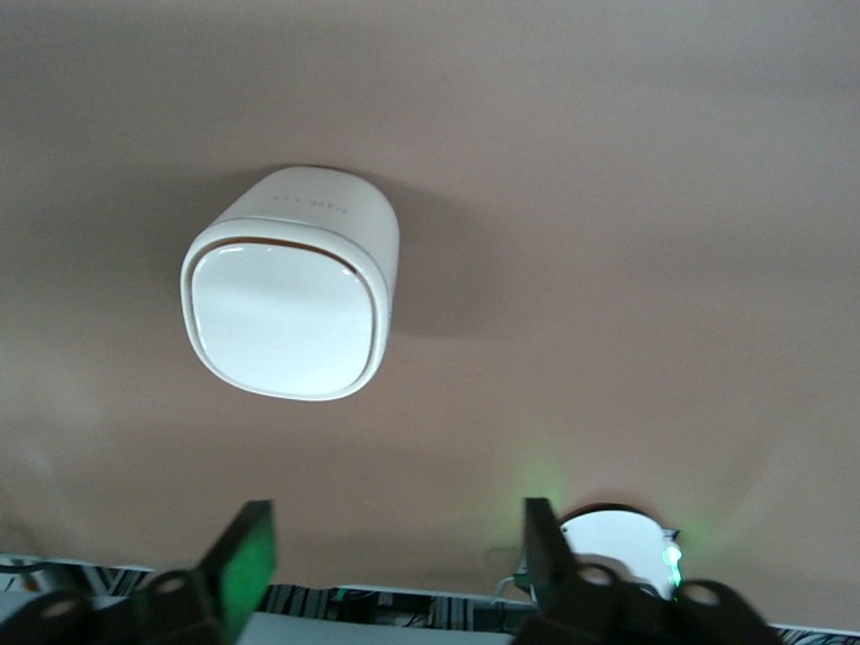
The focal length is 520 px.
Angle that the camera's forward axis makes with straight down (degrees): 35
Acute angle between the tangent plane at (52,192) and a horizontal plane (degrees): 0
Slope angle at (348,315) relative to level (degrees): 2
